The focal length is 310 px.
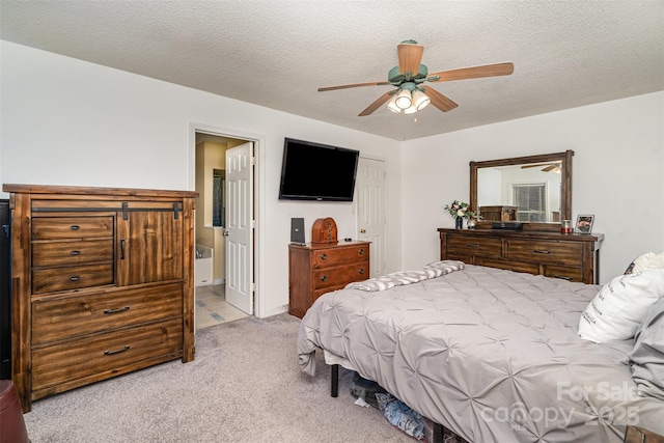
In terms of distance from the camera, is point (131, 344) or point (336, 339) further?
point (131, 344)

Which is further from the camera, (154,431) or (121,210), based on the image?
(121,210)

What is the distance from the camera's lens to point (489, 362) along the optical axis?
1298mm

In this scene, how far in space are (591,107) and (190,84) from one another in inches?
174

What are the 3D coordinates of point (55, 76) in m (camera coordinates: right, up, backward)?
(-2.19, 1.15, -2.47)

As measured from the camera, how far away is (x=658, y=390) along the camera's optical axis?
3.34 feet

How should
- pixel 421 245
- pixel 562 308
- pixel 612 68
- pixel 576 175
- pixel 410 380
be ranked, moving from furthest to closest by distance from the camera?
1. pixel 421 245
2. pixel 576 175
3. pixel 612 68
4. pixel 562 308
5. pixel 410 380

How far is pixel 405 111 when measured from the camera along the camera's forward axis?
2236 millimetres

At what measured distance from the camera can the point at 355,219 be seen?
4805 mm

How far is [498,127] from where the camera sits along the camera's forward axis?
4.37 metres

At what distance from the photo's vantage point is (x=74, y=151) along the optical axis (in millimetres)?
2559

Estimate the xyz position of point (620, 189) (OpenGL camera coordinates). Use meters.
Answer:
(3.20, 0.36, -3.46)

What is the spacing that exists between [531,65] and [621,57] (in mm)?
643

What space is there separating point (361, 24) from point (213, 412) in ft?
8.78

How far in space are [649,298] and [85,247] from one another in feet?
10.5

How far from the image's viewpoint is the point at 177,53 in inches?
95.8

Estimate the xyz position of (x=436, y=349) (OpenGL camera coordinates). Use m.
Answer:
(0.49, -0.60, -1.47)

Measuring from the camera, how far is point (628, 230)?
11.2ft

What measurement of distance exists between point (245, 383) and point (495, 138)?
4.33 m

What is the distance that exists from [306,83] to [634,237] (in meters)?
3.84

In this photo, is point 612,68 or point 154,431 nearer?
point 154,431

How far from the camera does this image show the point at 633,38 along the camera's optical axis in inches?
86.4

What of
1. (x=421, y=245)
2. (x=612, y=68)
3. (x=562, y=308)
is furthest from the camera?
(x=421, y=245)
